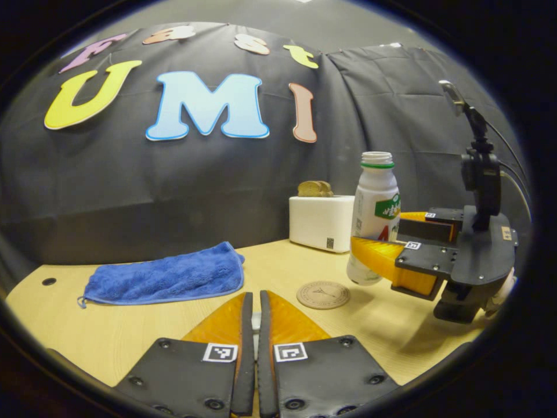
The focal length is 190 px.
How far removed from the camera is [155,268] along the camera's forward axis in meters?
0.346

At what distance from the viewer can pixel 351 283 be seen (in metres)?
0.327

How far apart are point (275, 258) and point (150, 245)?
0.373m

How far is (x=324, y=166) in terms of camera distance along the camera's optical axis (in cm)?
78.3

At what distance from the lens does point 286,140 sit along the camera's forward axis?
0.661 meters

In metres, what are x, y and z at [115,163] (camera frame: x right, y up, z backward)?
(-0.449, 0.153, -0.363)

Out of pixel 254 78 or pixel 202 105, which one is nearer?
pixel 202 105

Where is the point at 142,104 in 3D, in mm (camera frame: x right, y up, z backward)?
(-405, 379, -374)

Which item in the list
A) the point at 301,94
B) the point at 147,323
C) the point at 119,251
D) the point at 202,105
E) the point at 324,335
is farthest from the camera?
the point at 301,94

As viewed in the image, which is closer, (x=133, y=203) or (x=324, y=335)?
(x=324, y=335)

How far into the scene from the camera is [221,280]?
13.79 inches

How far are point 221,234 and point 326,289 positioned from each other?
384 millimetres

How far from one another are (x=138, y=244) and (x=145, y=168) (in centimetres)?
25.6

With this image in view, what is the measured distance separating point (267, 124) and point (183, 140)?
29.8 cm

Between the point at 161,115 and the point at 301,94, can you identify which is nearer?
the point at 161,115

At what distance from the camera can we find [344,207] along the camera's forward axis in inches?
18.48

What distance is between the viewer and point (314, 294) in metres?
0.297

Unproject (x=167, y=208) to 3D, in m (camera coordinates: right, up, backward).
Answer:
(-0.312, 0.004, -0.469)

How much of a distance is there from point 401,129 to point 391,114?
88 millimetres

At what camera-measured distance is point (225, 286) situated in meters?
0.326

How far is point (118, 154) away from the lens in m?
0.362

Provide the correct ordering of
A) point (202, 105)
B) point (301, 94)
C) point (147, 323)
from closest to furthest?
point (147, 323) < point (202, 105) < point (301, 94)

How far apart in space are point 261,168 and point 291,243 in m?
0.313
